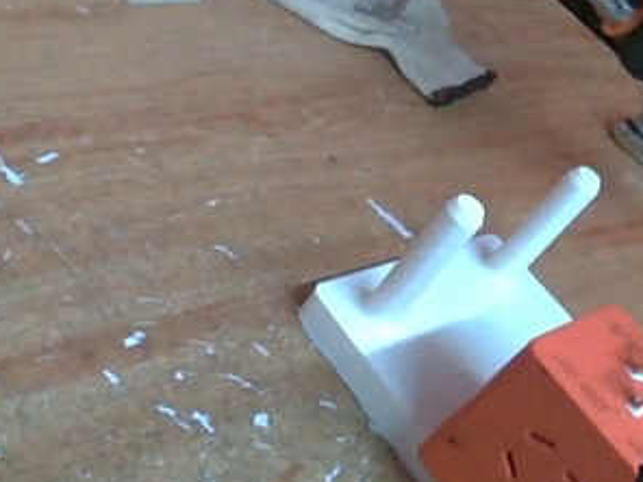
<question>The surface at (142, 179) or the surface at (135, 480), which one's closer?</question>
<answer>surface at (135, 480)</answer>
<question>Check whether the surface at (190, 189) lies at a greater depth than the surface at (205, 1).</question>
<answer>no</answer>
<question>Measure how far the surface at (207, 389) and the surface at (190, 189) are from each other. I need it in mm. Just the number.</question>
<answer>95</answer>
